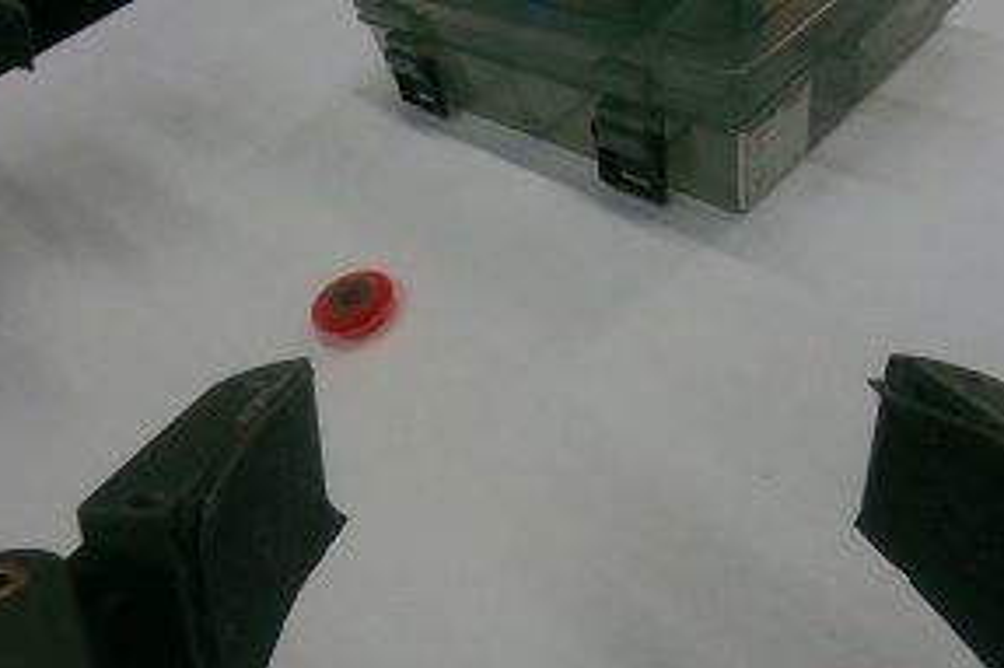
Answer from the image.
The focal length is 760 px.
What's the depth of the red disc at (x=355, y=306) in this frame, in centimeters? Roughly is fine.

25

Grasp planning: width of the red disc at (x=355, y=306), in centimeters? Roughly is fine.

3

